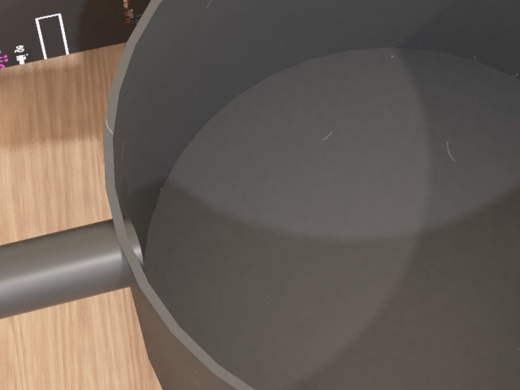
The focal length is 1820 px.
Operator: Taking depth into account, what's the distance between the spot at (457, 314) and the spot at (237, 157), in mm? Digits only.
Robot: 103
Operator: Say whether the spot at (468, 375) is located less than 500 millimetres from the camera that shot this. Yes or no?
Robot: No
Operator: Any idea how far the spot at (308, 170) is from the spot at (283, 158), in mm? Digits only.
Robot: 11
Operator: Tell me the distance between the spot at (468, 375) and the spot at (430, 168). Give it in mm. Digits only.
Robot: 83
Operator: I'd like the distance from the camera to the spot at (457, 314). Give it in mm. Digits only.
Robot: 665
